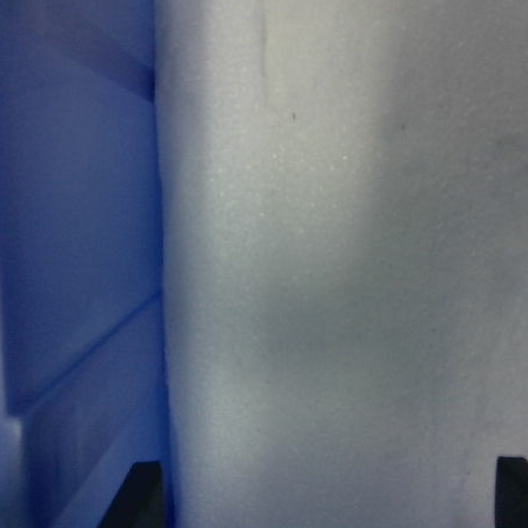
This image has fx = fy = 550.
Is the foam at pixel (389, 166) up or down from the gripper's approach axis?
It's up.
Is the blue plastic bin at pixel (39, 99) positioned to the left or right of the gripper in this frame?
Left, as far as I can tell.
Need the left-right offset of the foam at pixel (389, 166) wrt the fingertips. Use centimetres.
It's 2.8 cm right.
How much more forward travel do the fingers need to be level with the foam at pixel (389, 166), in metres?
0.055 m more.
